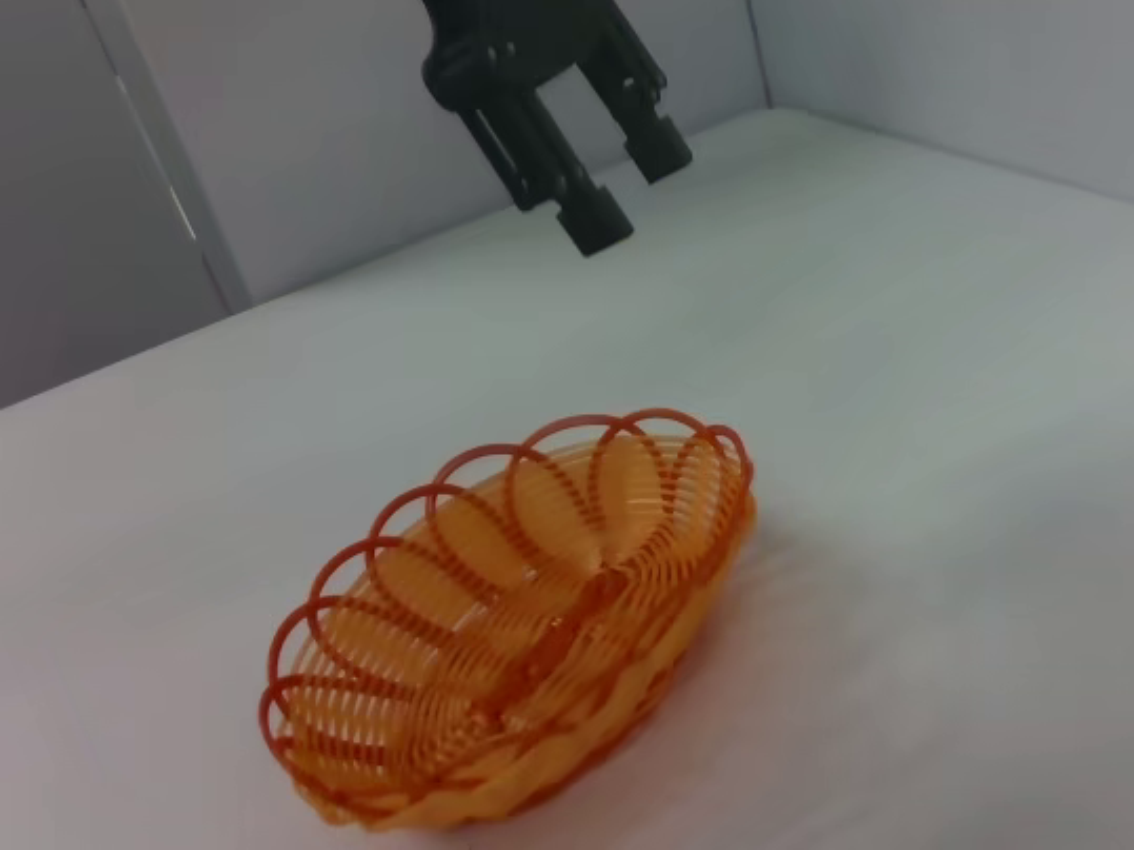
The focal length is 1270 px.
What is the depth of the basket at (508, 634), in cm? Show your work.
Real size ≈ 17.5 cm
Opposite edges: (312, 804), (718, 425)
Size in the image = √((718 - 312)² + (804 - 425)²) = 555 px
Depth = focal length × real size / size in the image = 1270 × 17.5 / 555 = 40.0 cm
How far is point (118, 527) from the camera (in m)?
0.60
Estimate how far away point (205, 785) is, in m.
0.42
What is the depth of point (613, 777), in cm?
37.7
